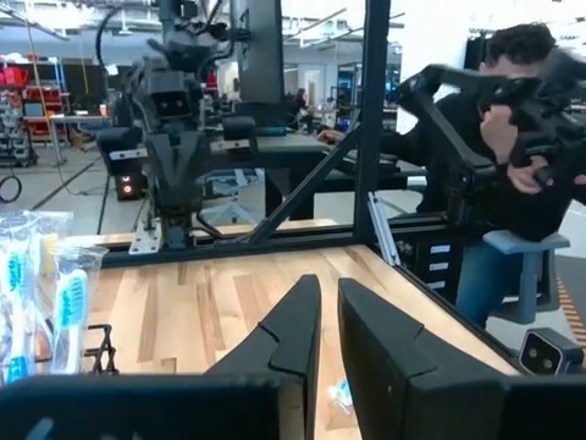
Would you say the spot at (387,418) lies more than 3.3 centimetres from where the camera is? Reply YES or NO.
YES
